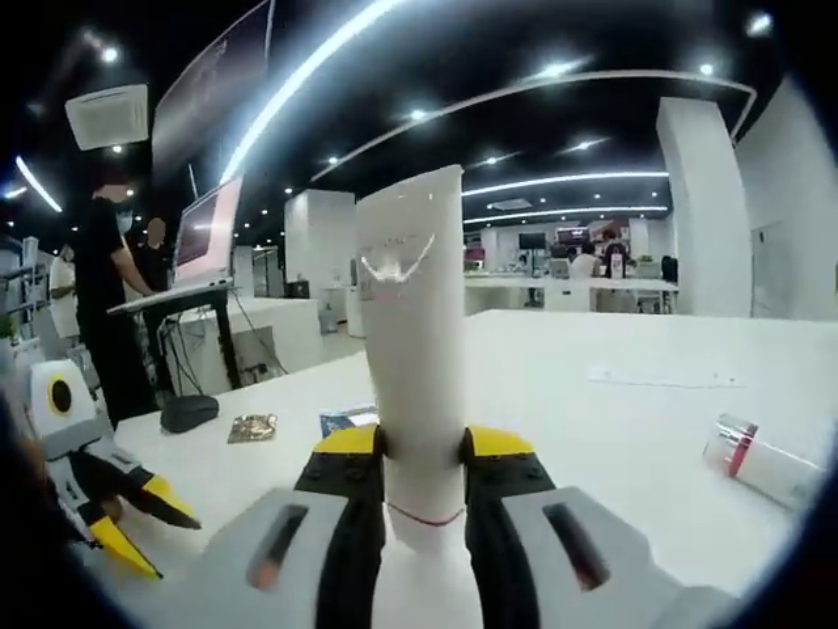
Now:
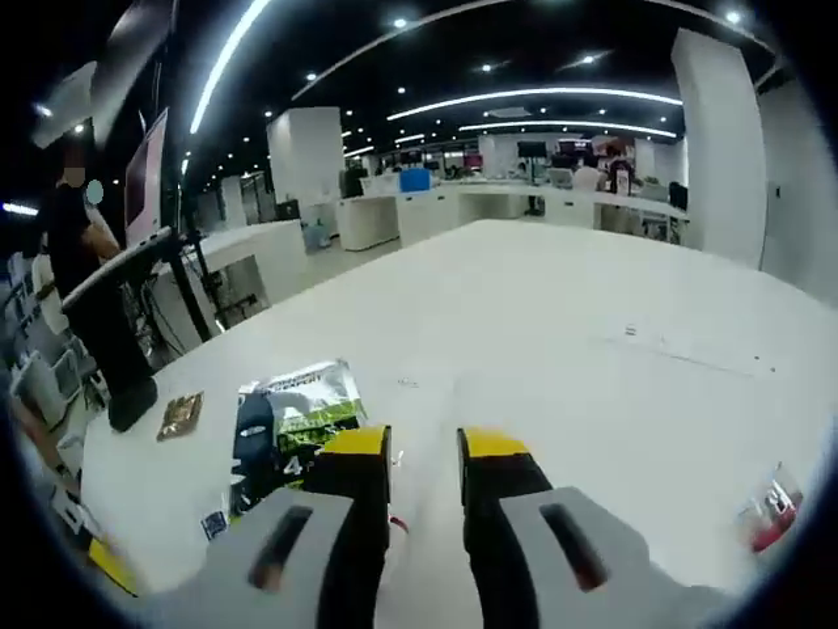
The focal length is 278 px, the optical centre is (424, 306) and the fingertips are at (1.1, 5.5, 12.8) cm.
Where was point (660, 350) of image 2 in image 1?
[639, 382]
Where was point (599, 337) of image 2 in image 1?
[587, 379]
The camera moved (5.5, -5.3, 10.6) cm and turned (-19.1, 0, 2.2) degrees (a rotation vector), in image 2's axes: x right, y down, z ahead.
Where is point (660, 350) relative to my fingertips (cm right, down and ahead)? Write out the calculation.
Match in image 1: (639, 382)
Lens distortion: too large to triangulate
Depth ≈ 20.4 cm
Right of the camera ≈ 24.1 cm
Down from the camera ≈ 4.5 cm
Offset = (right, down, depth) - fingertips = (24.1, 4.5, 20.4) - (1.1, 5.5, 12.8) = (23.0, -1.0, 7.6) cm
If I closed now, would that point be between the fingertips? no
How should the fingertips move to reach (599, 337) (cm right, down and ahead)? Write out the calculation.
Match in image 1: (587, 379)
Lens distortion: too large to triangulate
Depth ≈ 24.6 cm
Right of the camera ≈ 18.1 cm
Down from the camera ≈ 3.2 cm
Offset = (right, down, depth) - fingertips = (18.1, 3.2, 24.6) - (1.1, 5.5, 12.8) = (17.0, -2.3, 11.8) cm
If I closed now, would that point be between the fingertips? no
